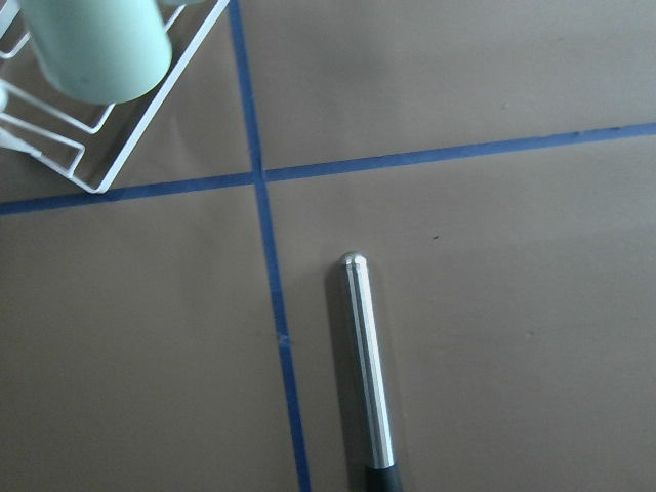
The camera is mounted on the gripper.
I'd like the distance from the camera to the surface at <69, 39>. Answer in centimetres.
25.2 centimetres
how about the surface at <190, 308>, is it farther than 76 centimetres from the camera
No
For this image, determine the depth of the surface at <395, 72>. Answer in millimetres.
383 millimetres
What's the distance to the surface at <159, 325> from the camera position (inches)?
15.2 inches
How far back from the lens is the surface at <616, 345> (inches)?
16.0 inches
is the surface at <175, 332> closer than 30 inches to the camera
Yes
